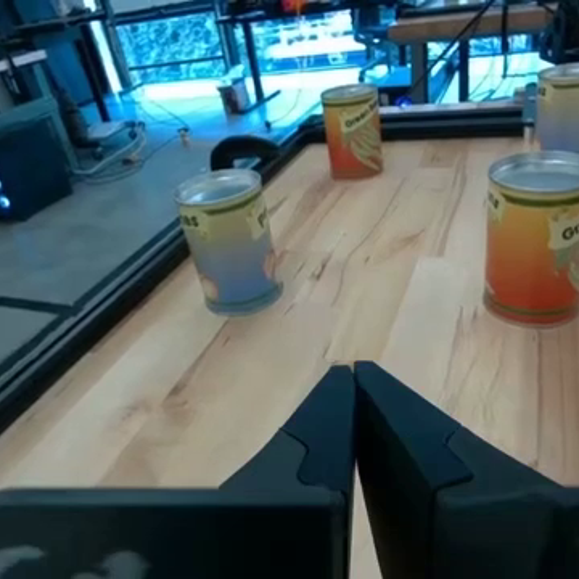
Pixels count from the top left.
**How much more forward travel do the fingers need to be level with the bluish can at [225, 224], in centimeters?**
27.7

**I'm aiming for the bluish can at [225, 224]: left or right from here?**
left

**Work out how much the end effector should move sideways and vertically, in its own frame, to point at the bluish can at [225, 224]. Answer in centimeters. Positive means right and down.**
(-6.6, 2.6)

